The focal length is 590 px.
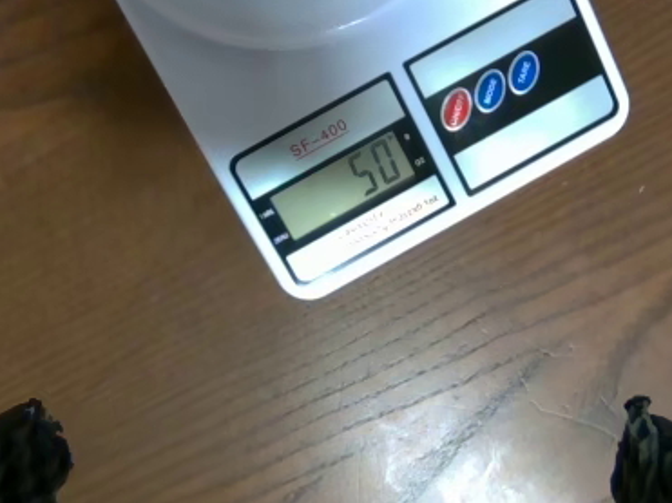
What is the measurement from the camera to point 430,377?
0.244 metres

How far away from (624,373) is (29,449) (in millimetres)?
230

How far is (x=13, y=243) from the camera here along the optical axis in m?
0.236

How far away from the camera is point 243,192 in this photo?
0.216m

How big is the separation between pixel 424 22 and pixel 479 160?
0.054 meters

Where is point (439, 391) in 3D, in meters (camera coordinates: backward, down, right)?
(-0.245, 0.058, 0.043)

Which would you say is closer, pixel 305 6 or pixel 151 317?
pixel 305 6

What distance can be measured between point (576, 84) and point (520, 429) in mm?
142

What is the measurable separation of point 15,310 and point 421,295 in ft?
0.537

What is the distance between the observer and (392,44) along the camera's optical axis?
21.0 centimetres

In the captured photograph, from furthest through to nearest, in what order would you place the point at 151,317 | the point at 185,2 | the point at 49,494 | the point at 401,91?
the point at 151,317, the point at 401,91, the point at 185,2, the point at 49,494

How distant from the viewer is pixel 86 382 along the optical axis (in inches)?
9.48

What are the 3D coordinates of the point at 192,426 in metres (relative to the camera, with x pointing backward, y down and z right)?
(-0.243, 0.072, -0.059)

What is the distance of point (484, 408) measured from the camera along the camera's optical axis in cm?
24.6

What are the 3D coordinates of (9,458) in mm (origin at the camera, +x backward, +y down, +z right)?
(-86, 30, -47)

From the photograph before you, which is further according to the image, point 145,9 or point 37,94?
point 37,94

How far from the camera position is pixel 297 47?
203 millimetres

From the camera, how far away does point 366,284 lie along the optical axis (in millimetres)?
240

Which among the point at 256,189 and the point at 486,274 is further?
the point at 486,274

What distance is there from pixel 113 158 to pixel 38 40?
0.177ft

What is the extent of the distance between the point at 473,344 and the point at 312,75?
0.125m

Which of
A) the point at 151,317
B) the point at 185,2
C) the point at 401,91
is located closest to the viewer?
the point at 185,2

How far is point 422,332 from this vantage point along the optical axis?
24.2 centimetres
